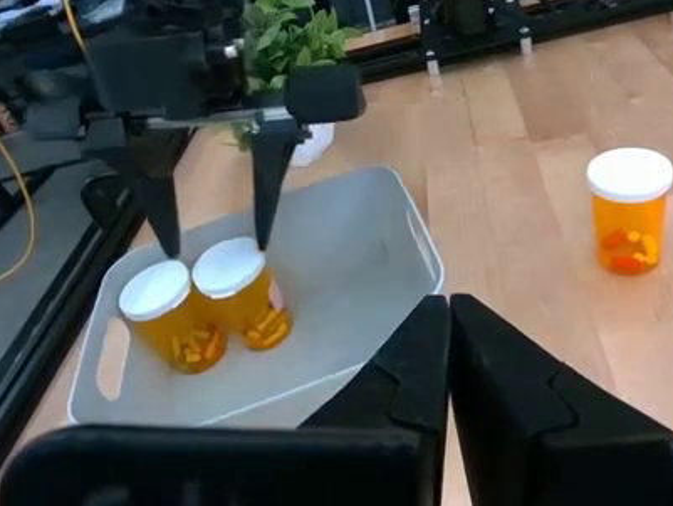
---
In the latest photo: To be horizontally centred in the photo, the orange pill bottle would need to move left.
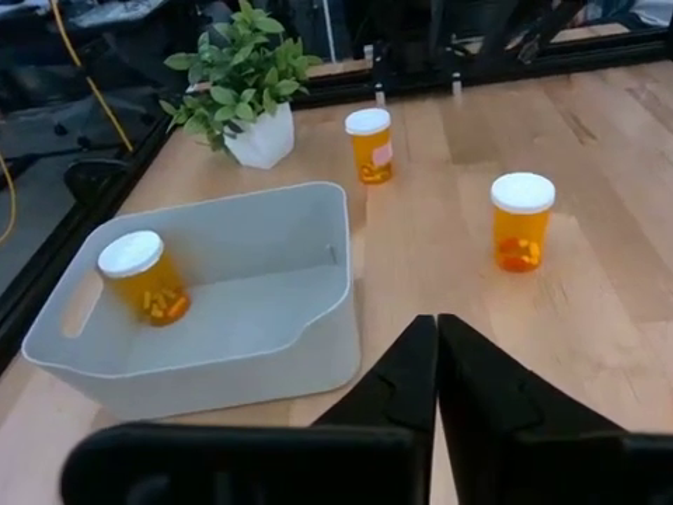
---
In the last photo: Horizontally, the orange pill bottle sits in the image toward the left.
